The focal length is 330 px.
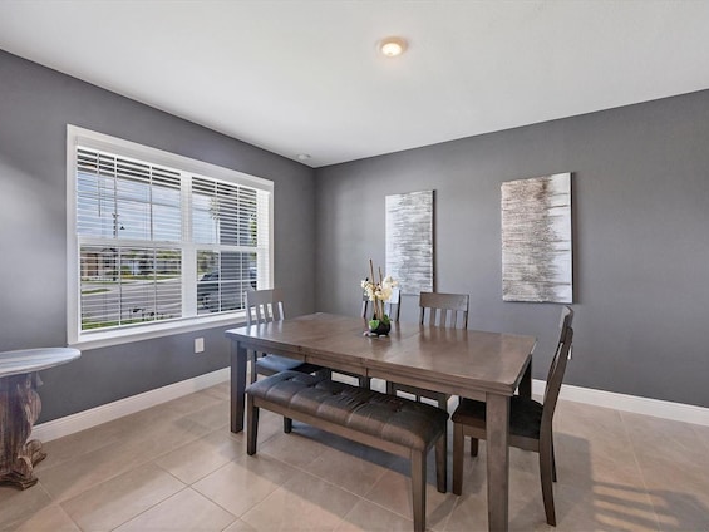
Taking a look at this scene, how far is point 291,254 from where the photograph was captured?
14.3 ft

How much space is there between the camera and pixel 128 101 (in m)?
2.80

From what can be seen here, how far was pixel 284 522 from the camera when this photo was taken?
1.61 meters

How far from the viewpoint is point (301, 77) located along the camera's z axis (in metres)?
2.38

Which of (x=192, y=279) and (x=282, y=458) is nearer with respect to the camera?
(x=282, y=458)

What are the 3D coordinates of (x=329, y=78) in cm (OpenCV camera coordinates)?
(-17, -137, 238)

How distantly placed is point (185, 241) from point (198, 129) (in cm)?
111

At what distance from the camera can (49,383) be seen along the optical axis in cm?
240

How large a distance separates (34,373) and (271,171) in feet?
9.27

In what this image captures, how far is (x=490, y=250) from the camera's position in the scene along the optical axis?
10.8ft

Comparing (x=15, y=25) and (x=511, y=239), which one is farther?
(x=511, y=239)

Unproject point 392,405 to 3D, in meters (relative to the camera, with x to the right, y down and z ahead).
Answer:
(0.22, 0.77, 1.79)

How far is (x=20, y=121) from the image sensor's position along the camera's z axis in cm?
230

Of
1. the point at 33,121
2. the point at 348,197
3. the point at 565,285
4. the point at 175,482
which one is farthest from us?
the point at 348,197

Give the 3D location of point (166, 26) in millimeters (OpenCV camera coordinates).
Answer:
(-1062, -1362, 1920)

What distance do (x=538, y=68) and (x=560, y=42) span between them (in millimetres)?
267

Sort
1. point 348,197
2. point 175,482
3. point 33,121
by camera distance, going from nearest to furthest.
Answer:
point 175,482
point 33,121
point 348,197

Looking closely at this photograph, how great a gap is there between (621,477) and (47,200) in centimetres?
411

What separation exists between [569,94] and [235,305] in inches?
148

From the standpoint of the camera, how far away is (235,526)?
5.25ft

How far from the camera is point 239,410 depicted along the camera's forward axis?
8.11ft

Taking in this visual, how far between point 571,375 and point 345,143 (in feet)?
10.7

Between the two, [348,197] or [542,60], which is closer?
[542,60]
